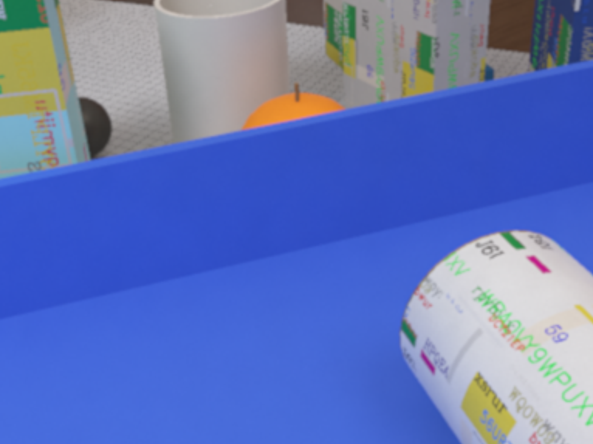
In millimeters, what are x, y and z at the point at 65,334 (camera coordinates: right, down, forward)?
(-109, 53, 381)

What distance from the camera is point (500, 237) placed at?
0.305 m

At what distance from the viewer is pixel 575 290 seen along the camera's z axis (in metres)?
0.279

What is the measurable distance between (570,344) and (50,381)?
0.217 metres

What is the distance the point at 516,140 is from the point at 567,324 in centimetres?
19.5

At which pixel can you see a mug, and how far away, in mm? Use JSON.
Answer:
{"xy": [222, 51], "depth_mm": 451}

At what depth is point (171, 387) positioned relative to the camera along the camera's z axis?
351mm

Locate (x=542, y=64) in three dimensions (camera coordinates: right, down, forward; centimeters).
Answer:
(16.8, -10.9, 57.2)

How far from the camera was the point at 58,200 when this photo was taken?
0.370 m

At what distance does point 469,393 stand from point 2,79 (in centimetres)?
23.4

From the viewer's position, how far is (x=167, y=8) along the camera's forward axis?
488mm

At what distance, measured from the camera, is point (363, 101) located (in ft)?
1.800

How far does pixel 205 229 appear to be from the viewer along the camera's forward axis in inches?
15.96

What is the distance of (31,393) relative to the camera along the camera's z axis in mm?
350
